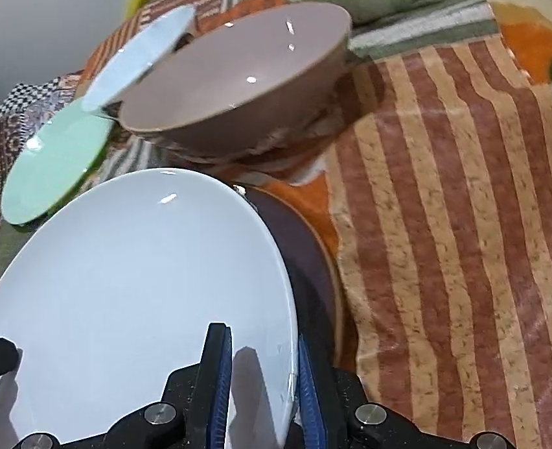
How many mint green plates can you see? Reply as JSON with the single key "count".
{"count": 1}
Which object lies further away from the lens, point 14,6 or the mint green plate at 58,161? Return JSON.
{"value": "point 14,6"}
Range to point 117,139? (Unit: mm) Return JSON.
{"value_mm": 363}
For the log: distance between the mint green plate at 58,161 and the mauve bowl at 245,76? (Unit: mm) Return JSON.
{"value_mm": 264}
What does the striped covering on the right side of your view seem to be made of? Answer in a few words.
Woven fabric
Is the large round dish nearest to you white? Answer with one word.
Yes
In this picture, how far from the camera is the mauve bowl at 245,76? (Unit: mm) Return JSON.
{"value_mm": 276}
